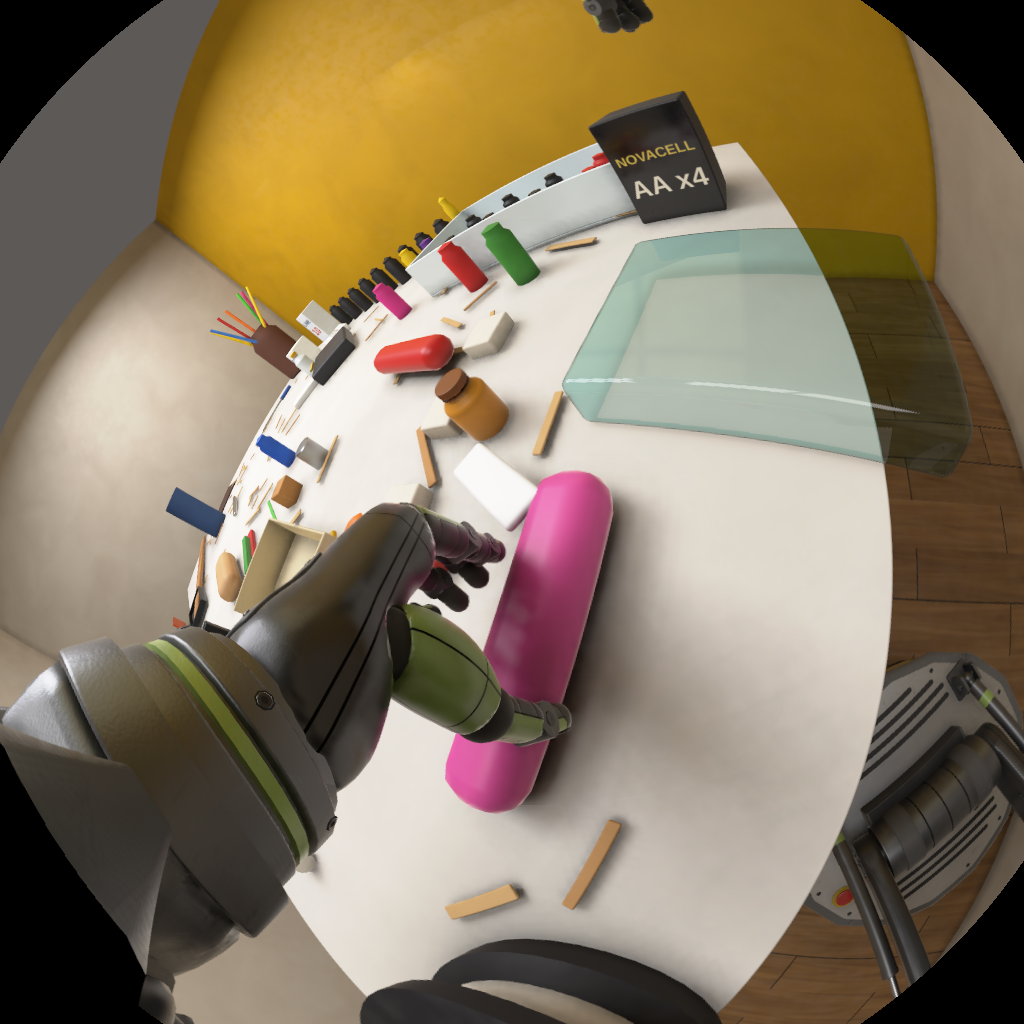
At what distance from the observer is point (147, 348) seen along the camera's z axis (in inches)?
60.37

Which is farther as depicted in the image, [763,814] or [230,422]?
[230,422]

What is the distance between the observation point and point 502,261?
0.47 m

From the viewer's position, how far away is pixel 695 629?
0.591 feet

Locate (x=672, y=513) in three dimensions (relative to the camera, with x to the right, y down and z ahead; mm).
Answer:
(100, 1, 219)

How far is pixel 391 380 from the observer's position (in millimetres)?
620

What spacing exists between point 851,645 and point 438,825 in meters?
0.29

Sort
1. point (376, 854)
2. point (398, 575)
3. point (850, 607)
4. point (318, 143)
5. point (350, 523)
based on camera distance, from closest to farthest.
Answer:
1. point (398, 575)
2. point (850, 607)
3. point (376, 854)
4. point (350, 523)
5. point (318, 143)

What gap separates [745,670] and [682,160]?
1.789 ft

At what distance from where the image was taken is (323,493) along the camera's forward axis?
57.1 centimetres

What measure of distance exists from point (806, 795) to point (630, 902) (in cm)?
11.0

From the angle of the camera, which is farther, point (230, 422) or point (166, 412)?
point (230, 422)

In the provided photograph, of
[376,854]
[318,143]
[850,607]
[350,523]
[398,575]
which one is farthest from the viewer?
[318,143]

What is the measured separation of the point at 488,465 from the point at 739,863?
30.0 centimetres

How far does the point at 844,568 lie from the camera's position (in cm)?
14.1

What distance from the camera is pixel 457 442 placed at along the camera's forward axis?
0.39 meters

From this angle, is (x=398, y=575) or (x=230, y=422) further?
(x=230, y=422)

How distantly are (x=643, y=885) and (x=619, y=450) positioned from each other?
28.6 cm

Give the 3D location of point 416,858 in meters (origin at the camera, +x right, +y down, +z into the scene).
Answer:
(-0.073, 0.267, 0.193)

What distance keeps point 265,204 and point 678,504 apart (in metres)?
2.57

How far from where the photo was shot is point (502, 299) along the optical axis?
51.8 cm

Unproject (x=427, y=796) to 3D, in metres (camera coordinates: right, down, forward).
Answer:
(-0.063, 0.213, 0.218)

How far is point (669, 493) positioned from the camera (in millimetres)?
226
